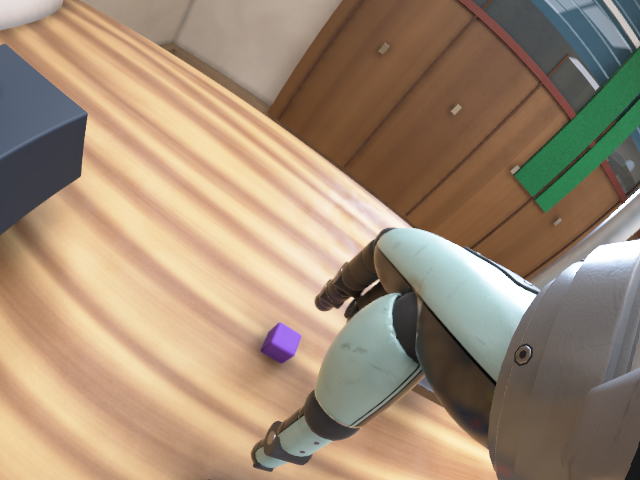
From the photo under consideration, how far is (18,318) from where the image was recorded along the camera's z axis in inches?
5.03

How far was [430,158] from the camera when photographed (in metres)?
1.752

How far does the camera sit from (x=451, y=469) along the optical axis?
0.236 metres

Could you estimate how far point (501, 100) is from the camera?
4.699 ft

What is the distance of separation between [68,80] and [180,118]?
15.2 centimetres

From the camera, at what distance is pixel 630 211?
5.11 inches

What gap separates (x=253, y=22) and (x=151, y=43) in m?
1.610

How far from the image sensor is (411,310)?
0.278 ft

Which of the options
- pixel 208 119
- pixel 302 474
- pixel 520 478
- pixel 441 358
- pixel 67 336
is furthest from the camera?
pixel 208 119

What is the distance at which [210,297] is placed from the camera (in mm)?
223

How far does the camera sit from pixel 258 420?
0.608 feet

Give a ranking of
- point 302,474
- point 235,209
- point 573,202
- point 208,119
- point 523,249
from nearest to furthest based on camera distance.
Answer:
point 302,474
point 235,209
point 208,119
point 573,202
point 523,249

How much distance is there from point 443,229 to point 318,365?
193.8 centimetres

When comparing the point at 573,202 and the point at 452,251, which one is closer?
the point at 452,251

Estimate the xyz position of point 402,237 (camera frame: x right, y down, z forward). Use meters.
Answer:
(0.031, -0.001, 0.117)

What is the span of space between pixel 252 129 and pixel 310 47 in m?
1.483

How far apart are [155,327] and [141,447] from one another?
0.079 meters

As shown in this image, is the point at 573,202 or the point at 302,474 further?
the point at 573,202

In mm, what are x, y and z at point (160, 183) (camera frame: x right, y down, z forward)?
(-141, -50, 257)

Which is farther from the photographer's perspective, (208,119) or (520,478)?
(208,119)

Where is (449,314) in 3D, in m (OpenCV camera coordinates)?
(0.030, 0.017, 0.070)

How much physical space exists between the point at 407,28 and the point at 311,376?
1.714 meters

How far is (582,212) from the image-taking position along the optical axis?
1604 millimetres
